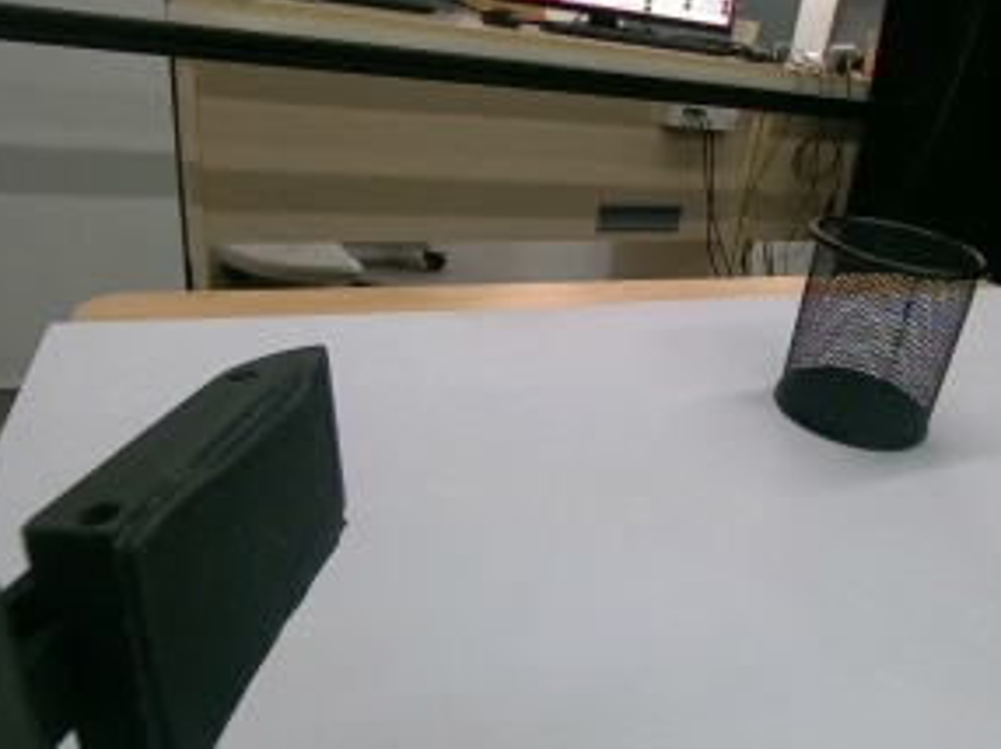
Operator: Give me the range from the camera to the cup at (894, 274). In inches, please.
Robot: 13.7
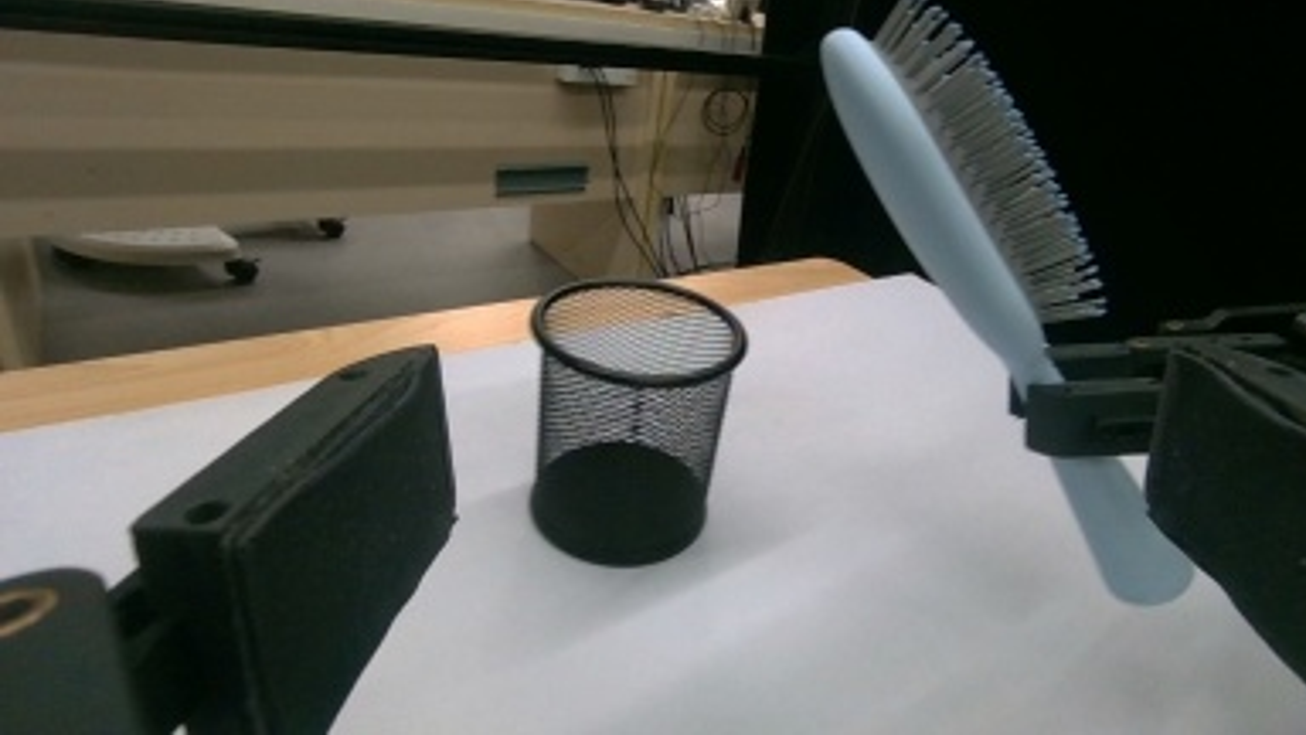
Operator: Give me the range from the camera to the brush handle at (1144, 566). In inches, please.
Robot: 9.7
